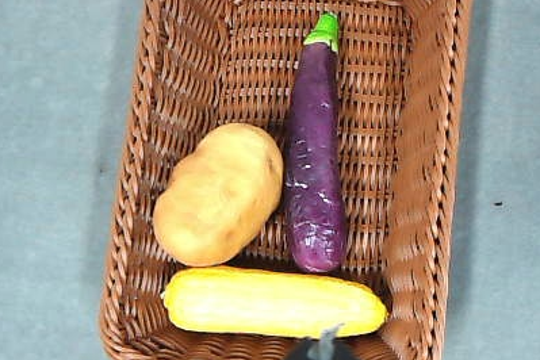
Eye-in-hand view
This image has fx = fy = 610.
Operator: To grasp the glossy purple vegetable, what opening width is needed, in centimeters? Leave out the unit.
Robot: 3.0
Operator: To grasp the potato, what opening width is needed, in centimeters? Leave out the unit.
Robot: 6.2
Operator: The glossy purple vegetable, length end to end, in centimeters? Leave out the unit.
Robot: 15.3
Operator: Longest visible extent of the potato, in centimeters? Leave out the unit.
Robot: 8.9
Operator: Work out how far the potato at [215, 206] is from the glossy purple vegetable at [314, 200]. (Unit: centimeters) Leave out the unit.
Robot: 5.7
